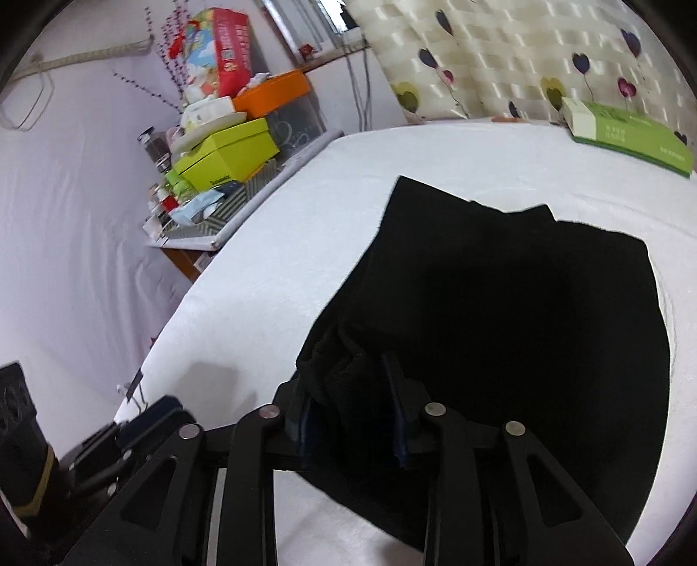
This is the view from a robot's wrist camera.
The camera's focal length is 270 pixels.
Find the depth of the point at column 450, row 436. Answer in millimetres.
63 millimetres
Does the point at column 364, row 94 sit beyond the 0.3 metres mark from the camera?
yes
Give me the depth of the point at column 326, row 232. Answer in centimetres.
27.8 centimetres
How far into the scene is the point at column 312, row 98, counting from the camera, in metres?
0.600 metres
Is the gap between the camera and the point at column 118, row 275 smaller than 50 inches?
yes
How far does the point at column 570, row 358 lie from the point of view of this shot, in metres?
0.100 metres
